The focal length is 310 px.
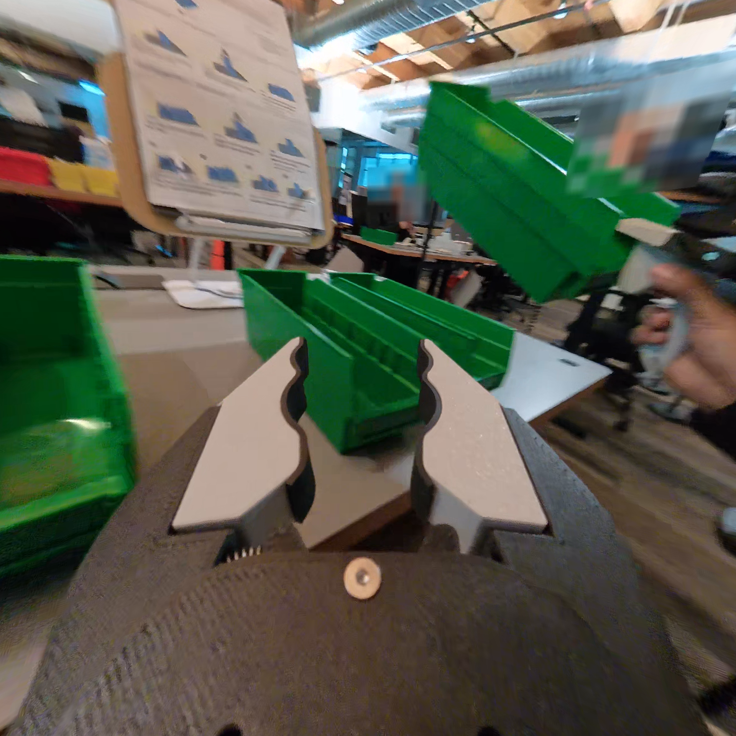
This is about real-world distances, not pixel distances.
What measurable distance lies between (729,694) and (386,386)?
954mm

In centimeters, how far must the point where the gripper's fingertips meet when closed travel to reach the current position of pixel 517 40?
621.4

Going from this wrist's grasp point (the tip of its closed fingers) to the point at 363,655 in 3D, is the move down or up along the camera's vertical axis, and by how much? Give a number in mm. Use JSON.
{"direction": "down", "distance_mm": 54}

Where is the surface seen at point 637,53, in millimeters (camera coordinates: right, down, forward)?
(2912, -3401, 3339)

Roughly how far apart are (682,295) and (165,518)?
1.240ft

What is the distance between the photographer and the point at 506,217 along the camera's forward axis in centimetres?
32.0

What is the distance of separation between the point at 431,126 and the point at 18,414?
49.7 cm

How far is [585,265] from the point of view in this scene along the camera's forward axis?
10.82 inches

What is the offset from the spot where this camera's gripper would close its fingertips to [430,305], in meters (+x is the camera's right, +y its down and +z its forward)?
(0.097, -0.082, 0.327)

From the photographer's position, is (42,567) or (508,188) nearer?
(42,567)

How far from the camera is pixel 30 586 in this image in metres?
0.158

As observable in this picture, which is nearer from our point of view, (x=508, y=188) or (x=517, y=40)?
(x=508, y=188)

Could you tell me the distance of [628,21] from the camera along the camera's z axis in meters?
3.334

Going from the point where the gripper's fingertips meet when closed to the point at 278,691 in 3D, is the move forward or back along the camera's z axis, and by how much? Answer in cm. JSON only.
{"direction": "back", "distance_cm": 11.3}

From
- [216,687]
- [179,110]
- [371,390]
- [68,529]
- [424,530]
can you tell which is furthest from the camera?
[179,110]

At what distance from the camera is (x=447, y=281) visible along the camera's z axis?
3691 millimetres

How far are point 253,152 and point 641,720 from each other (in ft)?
2.184

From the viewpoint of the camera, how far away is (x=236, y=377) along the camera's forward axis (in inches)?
14.39

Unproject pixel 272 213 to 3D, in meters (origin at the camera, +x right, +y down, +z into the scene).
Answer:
(-0.166, -0.269, 0.538)

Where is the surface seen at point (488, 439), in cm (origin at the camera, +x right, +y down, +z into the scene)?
(3.2, 1.9, 8.1)

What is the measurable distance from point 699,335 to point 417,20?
14.165 feet

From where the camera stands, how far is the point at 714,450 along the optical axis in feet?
6.361

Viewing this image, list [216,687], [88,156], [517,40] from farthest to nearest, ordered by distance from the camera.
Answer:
[517,40], [88,156], [216,687]

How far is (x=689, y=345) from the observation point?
0.874 ft

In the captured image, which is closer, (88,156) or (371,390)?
(371,390)

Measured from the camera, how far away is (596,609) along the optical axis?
50mm

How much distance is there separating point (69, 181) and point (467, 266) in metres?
3.312
